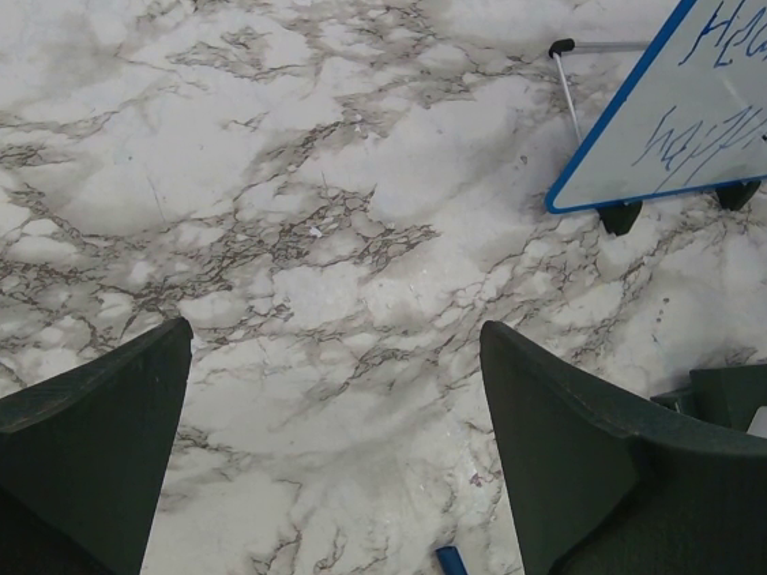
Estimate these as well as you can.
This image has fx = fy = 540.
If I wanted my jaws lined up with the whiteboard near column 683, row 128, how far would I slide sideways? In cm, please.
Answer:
22.9 cm to the right
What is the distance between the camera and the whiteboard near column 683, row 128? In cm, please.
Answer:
36.2 cm
